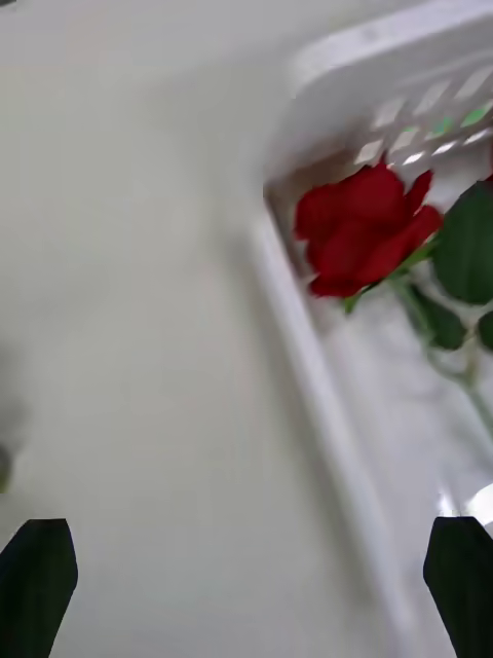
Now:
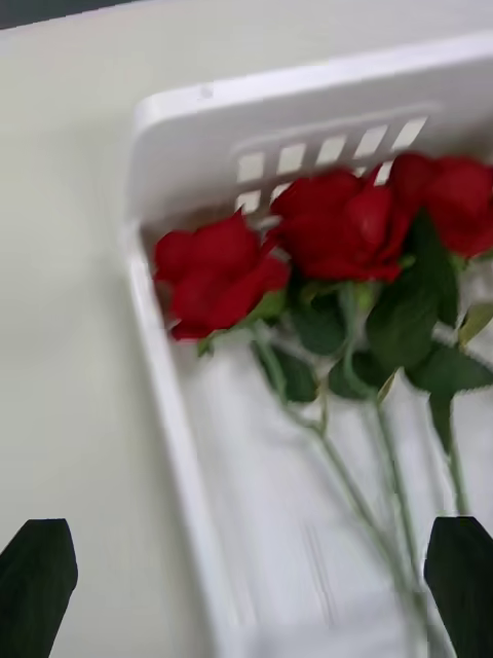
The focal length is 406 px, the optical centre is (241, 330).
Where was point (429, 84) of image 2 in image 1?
out of view
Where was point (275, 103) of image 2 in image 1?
[443, 33]
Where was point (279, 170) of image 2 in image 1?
[415, 111]
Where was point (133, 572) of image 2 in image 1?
[279, 528]
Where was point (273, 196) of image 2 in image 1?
[397, 141]
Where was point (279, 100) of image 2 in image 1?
[450, 29]
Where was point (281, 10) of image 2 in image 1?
out of view
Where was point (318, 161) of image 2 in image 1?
[457, 97]
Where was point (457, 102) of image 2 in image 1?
out of view
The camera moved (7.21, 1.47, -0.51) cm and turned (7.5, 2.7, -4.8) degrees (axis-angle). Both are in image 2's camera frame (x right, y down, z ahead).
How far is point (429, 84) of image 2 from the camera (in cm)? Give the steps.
Match in image 1: out of view, so can't triangulate
Depth ≈ 21.1 cm
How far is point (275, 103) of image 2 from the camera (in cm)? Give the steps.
Match in image 1: (443, 33)
Lens distortion: small
Without the rotation = (443, 33) rotated by (-7.5, -2.7, 4.8) degrees = (425, 128)
Parallax in x = 425 − 275 = 150 px
Pixels from centre = 425 − 241 = 184 px
Depth = (focal length × move right − pixels from centre × move ahead) / parallax = (406 × 7.21 − 184 × (-0.51)) / 150 = (2927.26 − (-93.84)) / 150 = 3021.1 / 150 = 20.1 cm
